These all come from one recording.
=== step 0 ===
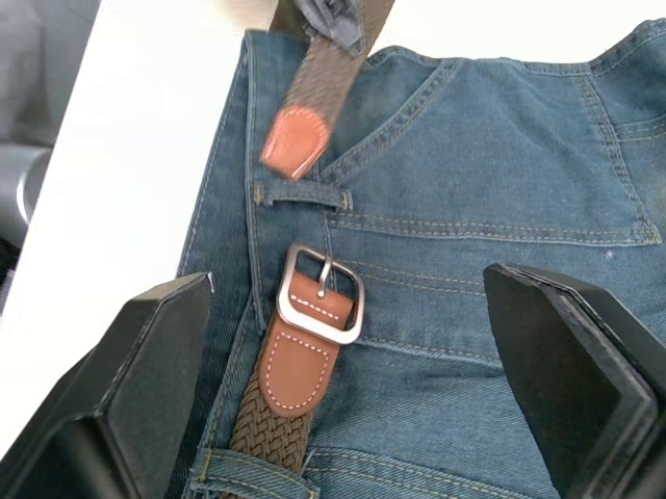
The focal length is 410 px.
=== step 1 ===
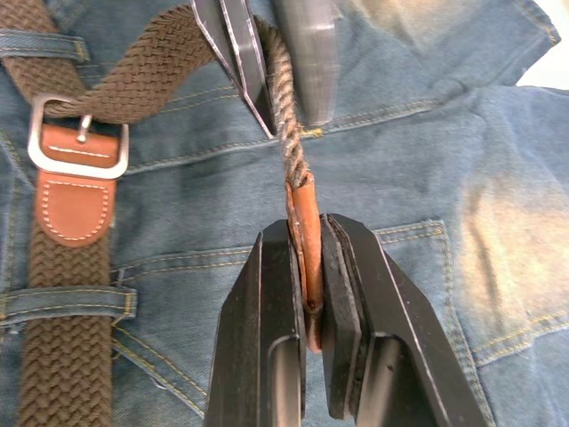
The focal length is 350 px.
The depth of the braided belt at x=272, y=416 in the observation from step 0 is 160 mm.
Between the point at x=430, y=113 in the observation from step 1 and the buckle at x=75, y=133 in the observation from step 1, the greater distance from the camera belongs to the point at x=430, y=113 in the observation from step 1.
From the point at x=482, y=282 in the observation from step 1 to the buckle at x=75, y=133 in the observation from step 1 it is 257 mm.
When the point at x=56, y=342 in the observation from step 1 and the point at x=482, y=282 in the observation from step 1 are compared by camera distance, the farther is the point at x=482, y=282 in the observation from step 1.
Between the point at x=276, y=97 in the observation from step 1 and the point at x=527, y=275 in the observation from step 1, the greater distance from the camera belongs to the point at x=527, y=275 in the observation from step 1.
